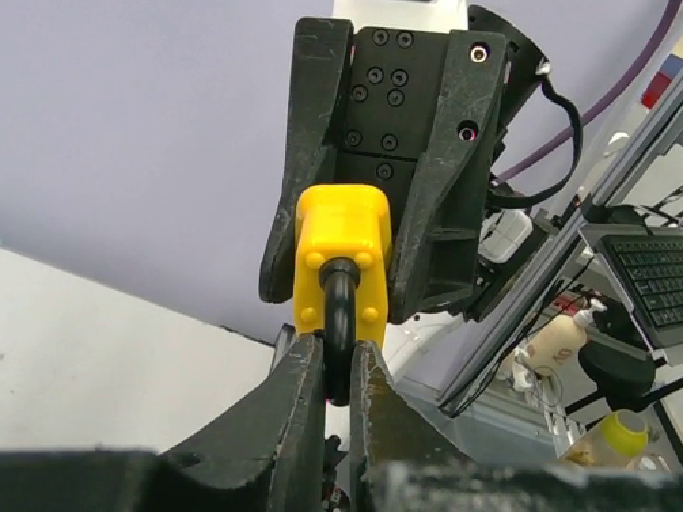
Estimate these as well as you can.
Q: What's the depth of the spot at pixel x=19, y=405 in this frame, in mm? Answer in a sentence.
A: In camera coordinates, the spot at pixel x=19, y=405 has a depth of 659 millimetres.
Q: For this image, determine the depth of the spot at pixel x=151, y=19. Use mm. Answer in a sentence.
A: The spot at pixel x=151, y=19 has a depth from the camera of 716 millimetres.
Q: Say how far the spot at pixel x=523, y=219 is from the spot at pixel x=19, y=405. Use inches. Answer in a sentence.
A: From the spot at pixel x=523, y=219 to the spot at pixel x=19, y=405 it is 22.9 inches.
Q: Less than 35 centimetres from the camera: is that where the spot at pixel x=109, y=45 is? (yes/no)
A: No
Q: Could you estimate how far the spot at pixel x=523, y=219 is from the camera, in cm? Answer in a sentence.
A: Seen from the camera, the spot at pixel x=523, y=219 lies at a depth of 56.3 centimetres.
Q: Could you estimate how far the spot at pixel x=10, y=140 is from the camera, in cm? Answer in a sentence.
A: In camera coordinates, the spot at pixel x=10, y=140 has a depth of 80.8 centimetres.
